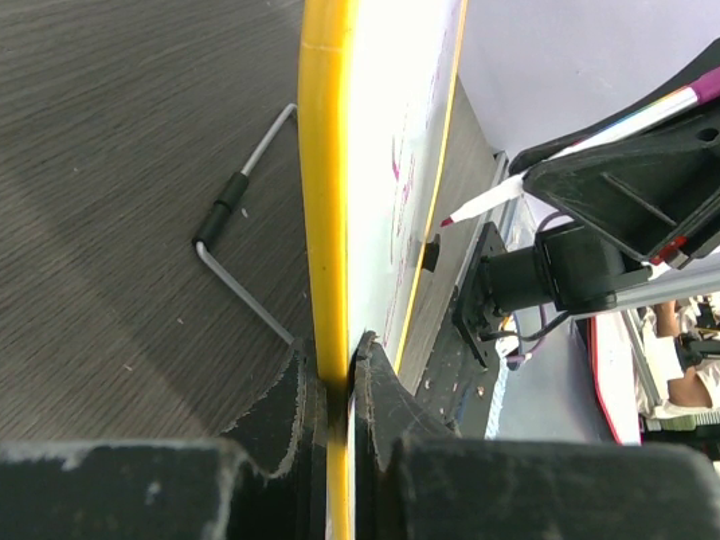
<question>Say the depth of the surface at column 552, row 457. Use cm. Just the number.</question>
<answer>3.4</answer>
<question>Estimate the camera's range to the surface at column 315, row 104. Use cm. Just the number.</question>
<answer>7.2</answer>
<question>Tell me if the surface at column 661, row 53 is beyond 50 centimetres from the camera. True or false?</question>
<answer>True</answer>
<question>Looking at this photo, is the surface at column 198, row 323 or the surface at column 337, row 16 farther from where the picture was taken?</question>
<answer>surface at column 198, row 323</answer>
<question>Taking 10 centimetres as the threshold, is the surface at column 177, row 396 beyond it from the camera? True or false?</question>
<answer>True</answer>
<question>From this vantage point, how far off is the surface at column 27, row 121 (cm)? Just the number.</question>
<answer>20.6</answer>
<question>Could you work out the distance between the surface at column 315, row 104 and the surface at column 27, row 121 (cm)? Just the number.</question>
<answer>18.6</answer>
